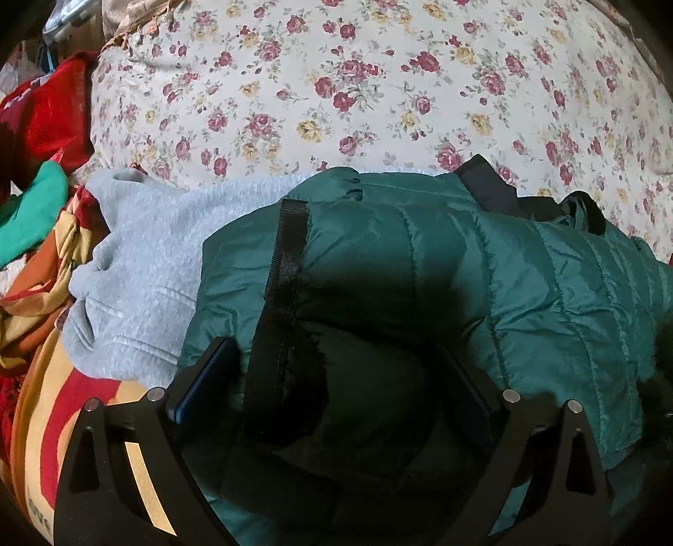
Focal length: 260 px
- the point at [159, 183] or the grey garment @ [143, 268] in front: The grey garment @ [143, 268].
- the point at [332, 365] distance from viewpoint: 9 cm.
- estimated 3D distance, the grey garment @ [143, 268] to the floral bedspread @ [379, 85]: 29 cm.
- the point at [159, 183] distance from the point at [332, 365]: 31 cm.
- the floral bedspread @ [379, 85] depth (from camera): 21 cm.
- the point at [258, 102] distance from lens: 24 cm.
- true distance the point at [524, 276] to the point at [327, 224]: 10 cm.
